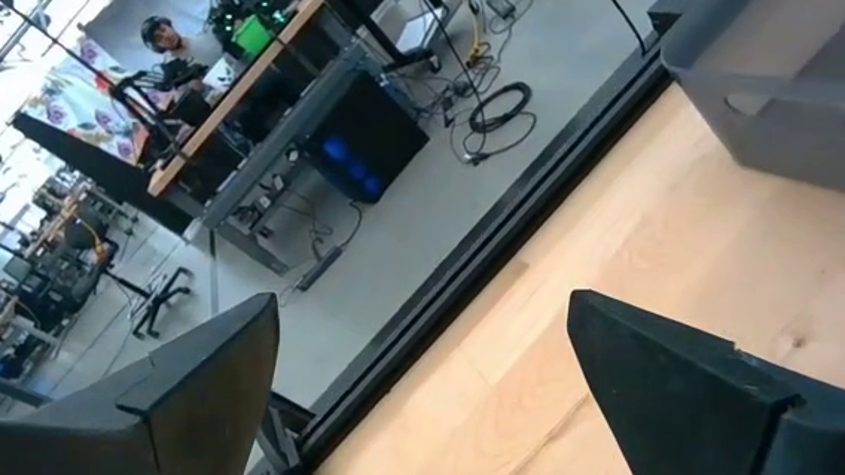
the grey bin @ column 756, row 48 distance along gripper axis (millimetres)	191
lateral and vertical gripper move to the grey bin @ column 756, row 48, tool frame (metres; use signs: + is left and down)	[-0.20, -0.06]
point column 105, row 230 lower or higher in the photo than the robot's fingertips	higher
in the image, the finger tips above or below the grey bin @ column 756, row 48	below
